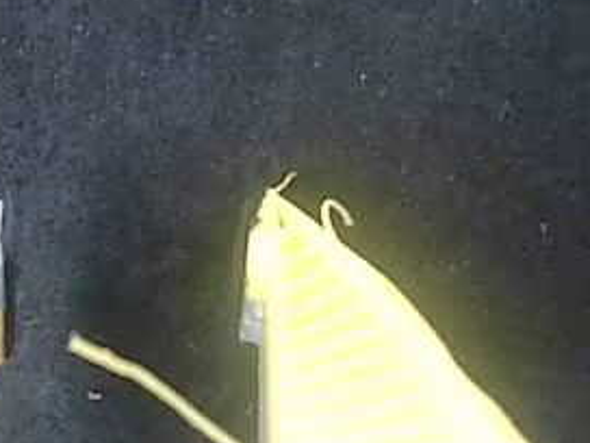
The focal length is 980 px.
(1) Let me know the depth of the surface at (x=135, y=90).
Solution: Depth: 13.9 cm.
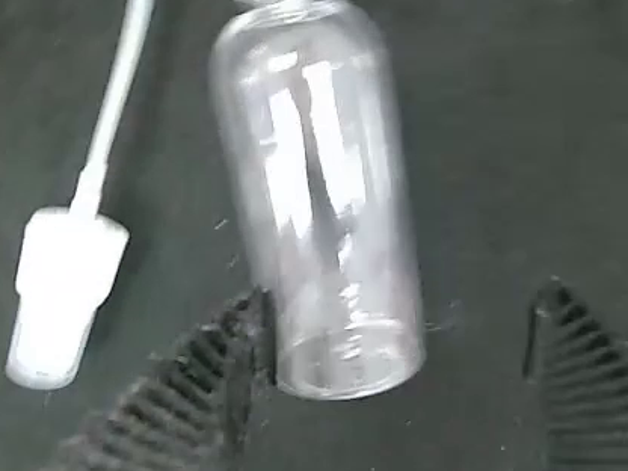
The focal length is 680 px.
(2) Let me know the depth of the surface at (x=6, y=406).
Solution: Depth: 19.2 cm.
